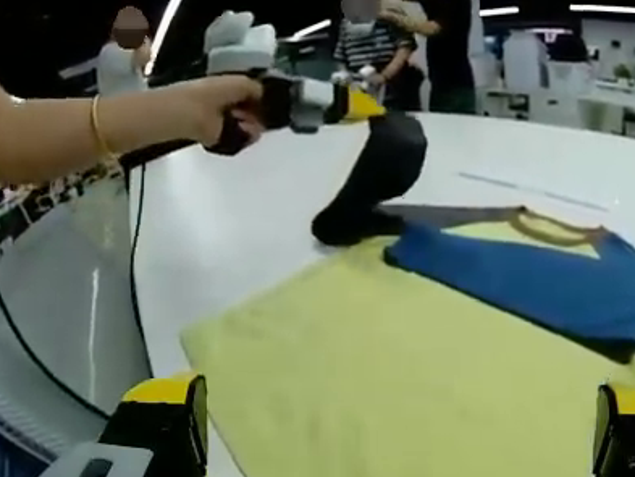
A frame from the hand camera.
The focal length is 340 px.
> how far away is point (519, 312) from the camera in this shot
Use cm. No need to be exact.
25
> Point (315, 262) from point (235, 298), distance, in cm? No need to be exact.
10
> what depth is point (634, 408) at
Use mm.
56
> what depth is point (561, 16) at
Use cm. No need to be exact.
354
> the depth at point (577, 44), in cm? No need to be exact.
284
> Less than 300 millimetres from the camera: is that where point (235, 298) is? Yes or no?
No
